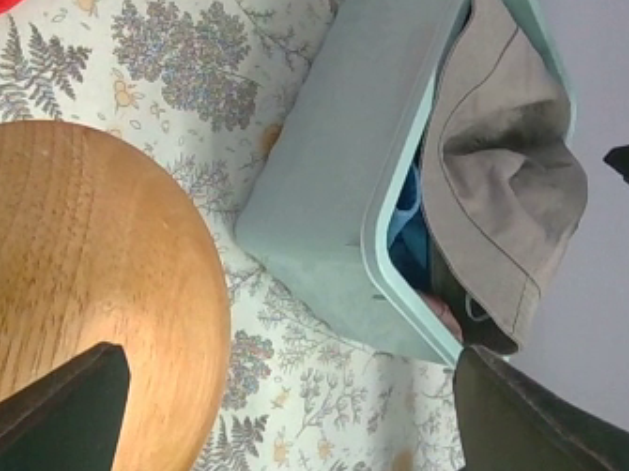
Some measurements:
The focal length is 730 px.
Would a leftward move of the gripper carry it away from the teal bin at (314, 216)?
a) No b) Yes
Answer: b
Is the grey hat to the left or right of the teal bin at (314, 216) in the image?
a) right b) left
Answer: a
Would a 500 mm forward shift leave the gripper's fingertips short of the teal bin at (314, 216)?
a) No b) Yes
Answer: a
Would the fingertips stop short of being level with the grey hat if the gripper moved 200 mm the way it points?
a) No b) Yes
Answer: b
